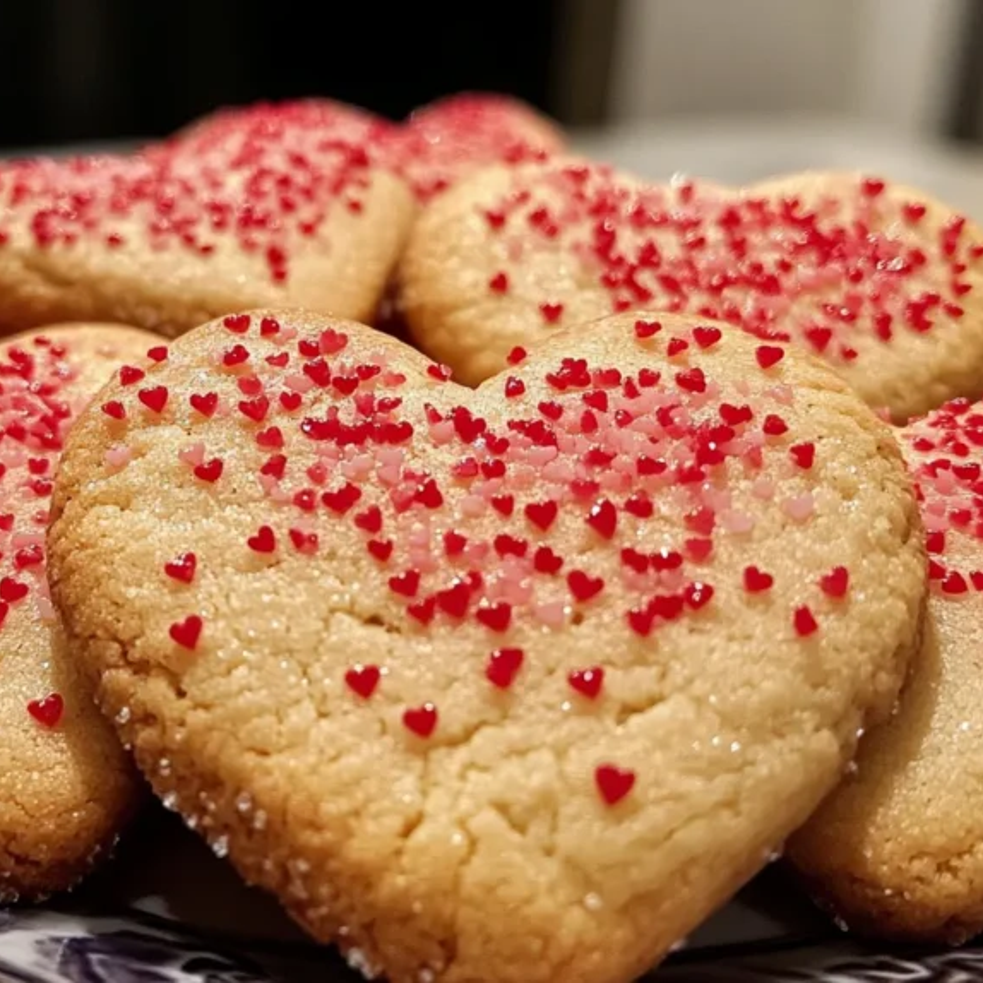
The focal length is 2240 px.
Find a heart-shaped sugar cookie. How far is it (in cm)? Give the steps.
Location: (492, 620)
Opposite edges: (57, 593), (905, 656)
Apparent size = √((905 - 57)² + (656 - 593)²) = 850 px
True size ≈ 7.0 cm
Depth = focal length × true size / apparent size = 2240 × 7.0 / 850 = 18.4 cm
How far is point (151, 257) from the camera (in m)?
0.25
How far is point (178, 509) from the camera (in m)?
0.19
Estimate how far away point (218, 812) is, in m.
0.18
